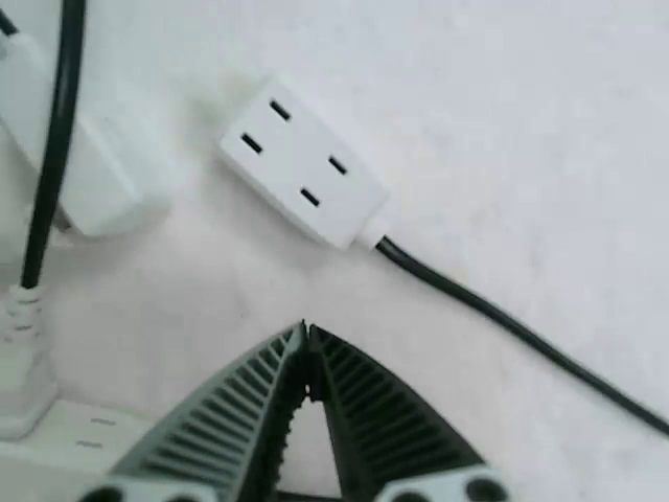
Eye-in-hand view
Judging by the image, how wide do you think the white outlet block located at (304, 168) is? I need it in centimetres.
I'd put it at 2.8 centimetres.
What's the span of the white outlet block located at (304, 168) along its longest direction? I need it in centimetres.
5.8 centimetres.
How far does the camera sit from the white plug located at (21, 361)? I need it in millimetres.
Somewhere near 126 millimetres.
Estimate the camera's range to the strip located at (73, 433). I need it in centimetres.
About 13.4 centimetres from the camera.
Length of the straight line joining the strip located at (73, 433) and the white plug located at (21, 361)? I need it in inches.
Estimated: 1.0 inches.
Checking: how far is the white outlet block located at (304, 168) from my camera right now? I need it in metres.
Approximately 0.136 metres.
